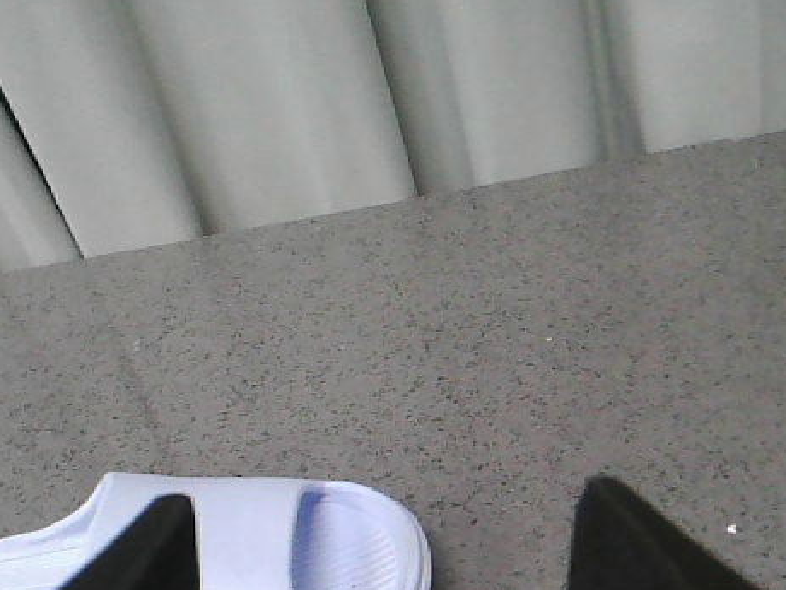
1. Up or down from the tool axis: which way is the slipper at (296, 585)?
It's down.
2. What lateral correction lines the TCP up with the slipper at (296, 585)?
Approximately 3.1 centimetres to the left.
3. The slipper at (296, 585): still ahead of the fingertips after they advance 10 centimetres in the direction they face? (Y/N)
Y
